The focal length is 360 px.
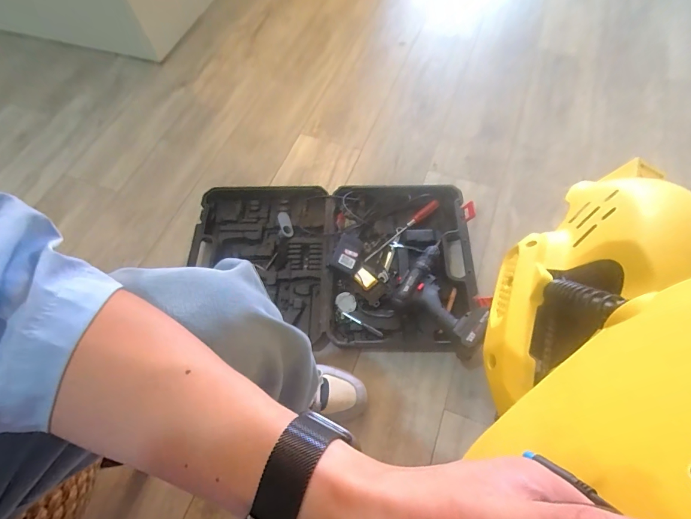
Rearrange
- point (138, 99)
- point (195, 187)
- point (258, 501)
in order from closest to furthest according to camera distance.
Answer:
1. point (258, 501)
2. point (195, 187)
3. point (138, 99)

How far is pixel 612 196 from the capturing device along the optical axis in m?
0.544

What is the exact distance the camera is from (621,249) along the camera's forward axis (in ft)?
1.544

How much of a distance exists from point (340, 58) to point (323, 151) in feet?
1.339

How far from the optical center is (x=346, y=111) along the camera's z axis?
1.080 meters

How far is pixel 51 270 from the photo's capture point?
0.202 metres

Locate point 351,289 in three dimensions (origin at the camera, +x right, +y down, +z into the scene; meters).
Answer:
(0.014, 0.067, 0.808)

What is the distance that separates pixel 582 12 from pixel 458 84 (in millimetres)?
541

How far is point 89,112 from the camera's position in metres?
1.021

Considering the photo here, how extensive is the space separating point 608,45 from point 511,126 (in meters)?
0.474

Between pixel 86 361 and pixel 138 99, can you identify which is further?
pixel 138 99

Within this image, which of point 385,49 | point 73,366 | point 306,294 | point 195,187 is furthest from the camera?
point 385,49

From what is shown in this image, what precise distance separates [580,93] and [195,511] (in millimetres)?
1447

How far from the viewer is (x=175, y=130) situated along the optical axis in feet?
3.475

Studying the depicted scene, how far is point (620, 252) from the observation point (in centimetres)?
47.2

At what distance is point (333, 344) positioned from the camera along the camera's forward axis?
0.757 m

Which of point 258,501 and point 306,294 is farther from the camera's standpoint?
point 306,294

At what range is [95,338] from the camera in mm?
190

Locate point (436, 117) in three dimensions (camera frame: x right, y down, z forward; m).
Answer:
(0.271, -0.425, 1.066)

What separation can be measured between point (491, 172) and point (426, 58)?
0.484 m

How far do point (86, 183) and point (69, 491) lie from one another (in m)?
0.786

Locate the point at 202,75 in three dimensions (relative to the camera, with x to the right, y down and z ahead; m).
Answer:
(-0.459, -0.592, 1.148)
